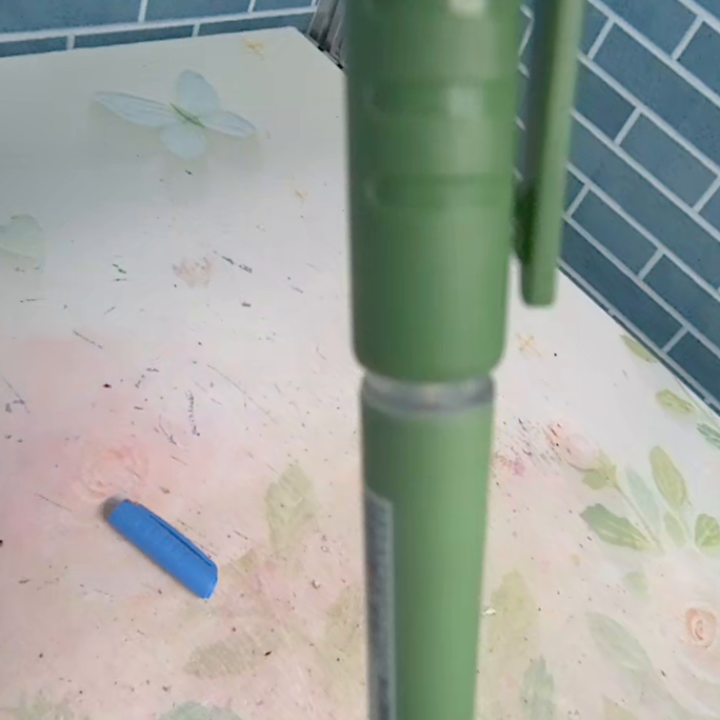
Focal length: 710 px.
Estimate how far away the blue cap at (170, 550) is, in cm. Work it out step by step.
Physical size: about 6.3 cm
Endpoints: (110, 501), (216, 588)
Size in the image = sqrt((216 - 110)^2 + (588 - 501)^2) = 137 px
Depth = focal length * physical size / size in the image = 710 * 6.3 / 137 = 32.6 cm
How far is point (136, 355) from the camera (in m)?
0.400
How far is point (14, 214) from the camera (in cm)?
42.3
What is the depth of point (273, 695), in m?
0.321
